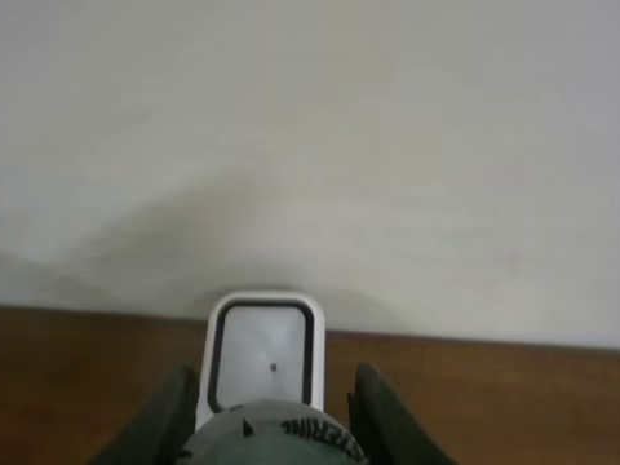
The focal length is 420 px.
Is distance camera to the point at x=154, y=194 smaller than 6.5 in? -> no
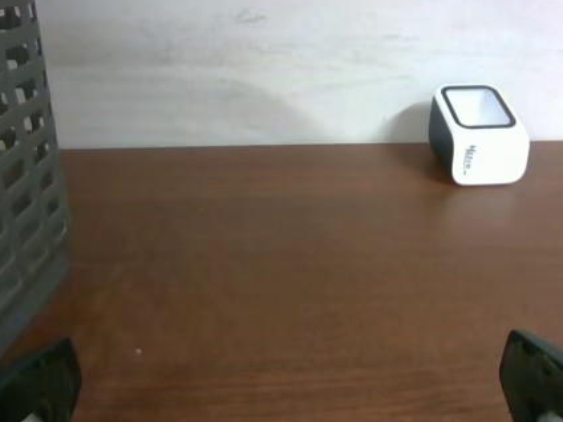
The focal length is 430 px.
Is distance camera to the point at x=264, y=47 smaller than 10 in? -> no
